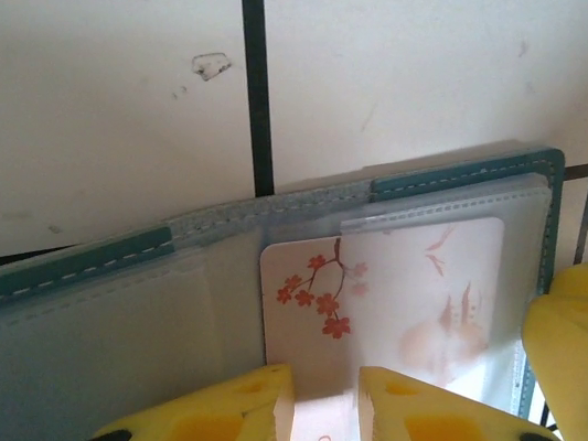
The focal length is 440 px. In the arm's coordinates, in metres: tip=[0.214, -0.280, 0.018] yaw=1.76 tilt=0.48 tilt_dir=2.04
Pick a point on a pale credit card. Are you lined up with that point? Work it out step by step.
Pale credit card: at (408, 291)
Spot straight below the gripper: (304, 360)
Error right in the picture ~ 0.028 m
Error up in the picture ~ 0.012 m
Picture right, in the arm's axes = (cos(yaw), sin(yaw)) = (cos(1.76), sin(1.76)) = (-0.188, 0.982)
Picture up, in the arm's axes = (-sin(yaw), cos(yaw)) = (-0.982, -0.188)
Move = error right * picture right + error up * picture up = 0.028 * (-0.188, 0.982) + 0.012 * (-0.982, -0.188) = (-0.017, 0.025) m
Goal = tip + move = (0.214, -0.280) + (-0.017, 0.025) = (0.197, -0.255) m
Length of the move = sqrt((-0.017)**2 + 0.025**2) = 0.030 m
Lined up (within 0.02 m)? 0.030 >= 0.02, so no
